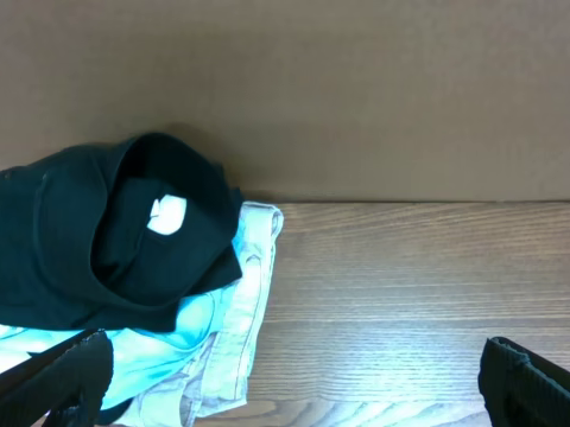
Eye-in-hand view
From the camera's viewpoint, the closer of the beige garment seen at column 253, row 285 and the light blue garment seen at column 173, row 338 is the light blue garment.
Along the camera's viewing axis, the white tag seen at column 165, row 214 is 30 centimeters out.
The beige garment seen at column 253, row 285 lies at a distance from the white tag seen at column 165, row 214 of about 15 centimeters.
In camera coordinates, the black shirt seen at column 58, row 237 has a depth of 28 centimeters.
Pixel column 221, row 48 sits 29 centimeters from the camera.
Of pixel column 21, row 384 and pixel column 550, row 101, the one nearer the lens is pixel column 21, row 384.
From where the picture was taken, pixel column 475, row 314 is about 47 centimeters away.
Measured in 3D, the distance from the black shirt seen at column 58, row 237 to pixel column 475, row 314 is 45 centimeters.
